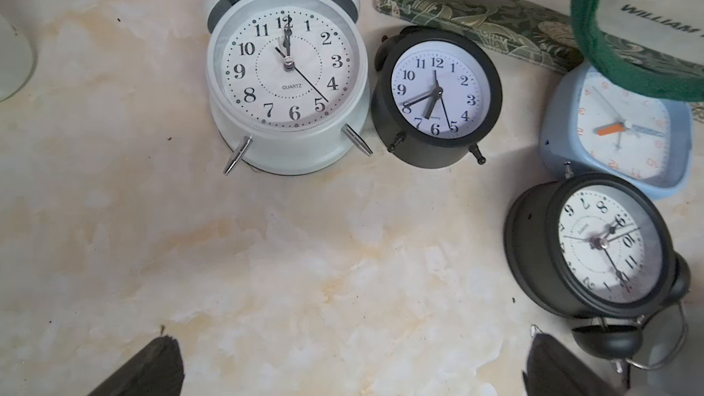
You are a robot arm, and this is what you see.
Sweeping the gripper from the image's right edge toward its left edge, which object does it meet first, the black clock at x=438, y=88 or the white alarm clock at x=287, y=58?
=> The black clock.
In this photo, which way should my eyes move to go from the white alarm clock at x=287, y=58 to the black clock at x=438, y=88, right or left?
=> Right.
